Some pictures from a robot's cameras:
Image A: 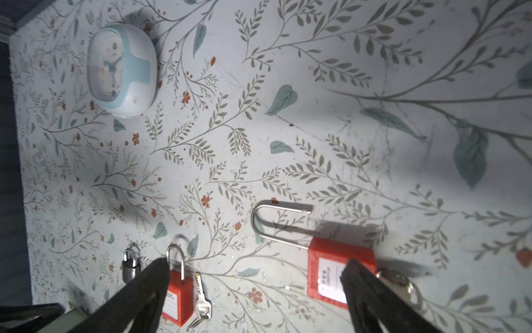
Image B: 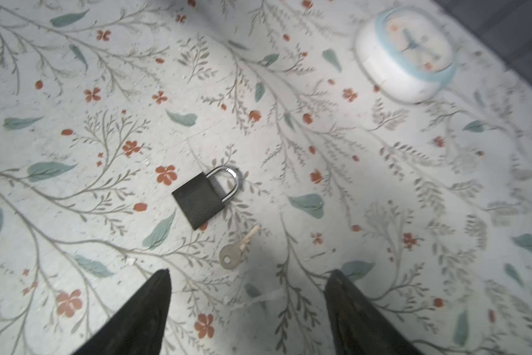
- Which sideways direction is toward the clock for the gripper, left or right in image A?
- Left
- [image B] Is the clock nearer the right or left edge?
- Right
